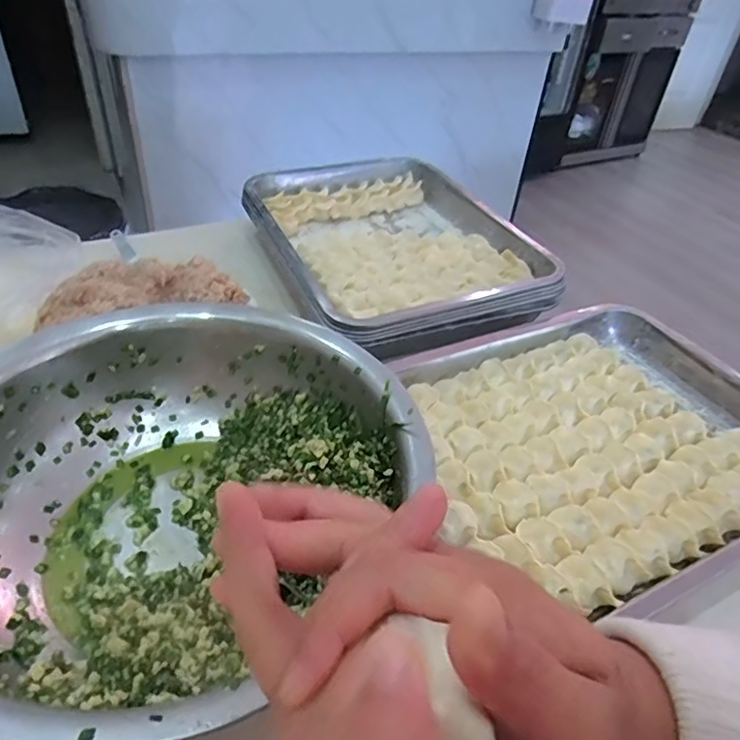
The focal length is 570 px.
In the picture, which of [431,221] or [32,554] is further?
[431,221]

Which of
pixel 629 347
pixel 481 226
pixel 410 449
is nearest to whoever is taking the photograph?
pixel 410 449

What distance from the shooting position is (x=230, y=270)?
0.772m

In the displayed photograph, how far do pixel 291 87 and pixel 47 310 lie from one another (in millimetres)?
1479

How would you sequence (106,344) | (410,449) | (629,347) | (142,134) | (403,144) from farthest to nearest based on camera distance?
(403,144) → (142,134) → (629,347) → (106,344) → (410,449)

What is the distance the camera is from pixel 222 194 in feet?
6.146

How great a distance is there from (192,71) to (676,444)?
163.0 cm

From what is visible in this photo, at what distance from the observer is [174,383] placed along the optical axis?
0.520 m

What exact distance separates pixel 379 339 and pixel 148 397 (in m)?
0.224

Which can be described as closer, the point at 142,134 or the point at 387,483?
the point at 387,483

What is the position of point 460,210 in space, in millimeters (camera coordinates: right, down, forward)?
(127, -223, 807)

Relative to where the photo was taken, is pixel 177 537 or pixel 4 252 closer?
pixel 177 537

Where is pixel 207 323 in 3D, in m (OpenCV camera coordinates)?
(-0.142, -0.040, 0.503)

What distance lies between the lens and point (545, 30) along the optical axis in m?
1.764

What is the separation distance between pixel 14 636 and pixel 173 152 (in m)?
1.655

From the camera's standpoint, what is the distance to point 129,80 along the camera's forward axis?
62.06 inches

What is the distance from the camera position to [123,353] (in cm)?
49.1

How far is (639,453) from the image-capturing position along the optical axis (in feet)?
1.688

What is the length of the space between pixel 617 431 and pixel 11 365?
51.5cm

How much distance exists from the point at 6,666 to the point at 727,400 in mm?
662

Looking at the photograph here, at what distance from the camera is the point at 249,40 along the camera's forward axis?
1.720 meters

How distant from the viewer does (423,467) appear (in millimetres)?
394

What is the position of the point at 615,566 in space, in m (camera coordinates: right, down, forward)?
(0.183, 0.146, 0.426)
